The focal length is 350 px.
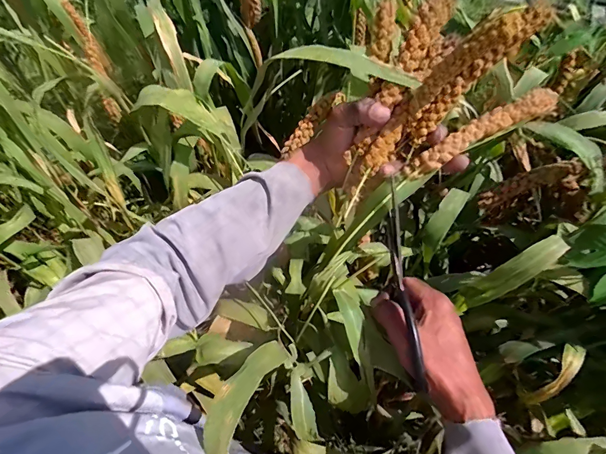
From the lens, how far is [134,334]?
0.952 feet

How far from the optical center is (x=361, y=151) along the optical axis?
0.367m

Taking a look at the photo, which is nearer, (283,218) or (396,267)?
(396,267)

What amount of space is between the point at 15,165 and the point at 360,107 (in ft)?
2.092

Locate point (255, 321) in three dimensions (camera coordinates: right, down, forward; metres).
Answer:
(-0.065, 0.128, 0.482)

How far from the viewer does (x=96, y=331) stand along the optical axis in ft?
0.855

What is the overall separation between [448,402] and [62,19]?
3.981 ft

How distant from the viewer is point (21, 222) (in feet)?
1.943

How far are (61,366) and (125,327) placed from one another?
5.3 centimetres

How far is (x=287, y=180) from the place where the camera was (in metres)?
0.396

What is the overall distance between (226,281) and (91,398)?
16.2 cm

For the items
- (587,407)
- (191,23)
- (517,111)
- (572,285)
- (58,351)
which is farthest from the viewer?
(191,23)

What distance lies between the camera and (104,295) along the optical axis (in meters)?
0.292

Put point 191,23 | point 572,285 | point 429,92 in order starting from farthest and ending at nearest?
point 191,23, point 572,285, point 429,92

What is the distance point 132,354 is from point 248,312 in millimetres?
211

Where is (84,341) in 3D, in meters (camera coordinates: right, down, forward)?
(-0.156, 0.082, 0.254)

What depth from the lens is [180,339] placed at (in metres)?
0.447

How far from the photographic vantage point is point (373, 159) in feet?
1.152

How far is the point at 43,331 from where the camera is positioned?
0.243 m

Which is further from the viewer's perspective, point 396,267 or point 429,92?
point 396,267

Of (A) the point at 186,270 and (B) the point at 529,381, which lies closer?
(A) the point at 186,270

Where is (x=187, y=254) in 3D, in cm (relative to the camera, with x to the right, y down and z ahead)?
(-11.8, 2.8, 36.1)

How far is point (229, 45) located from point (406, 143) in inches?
30.97
